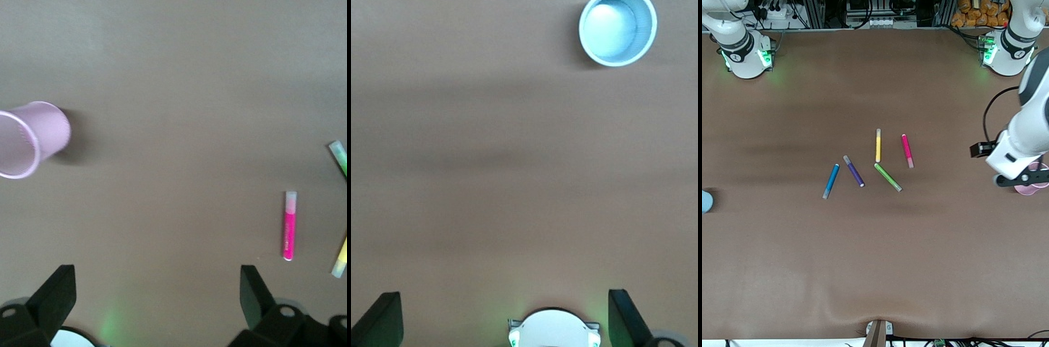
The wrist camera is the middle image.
the blue cup at (618,26) position wrt fingertips = 5.6 in right; 8.7 in up; 14.2 in forward.
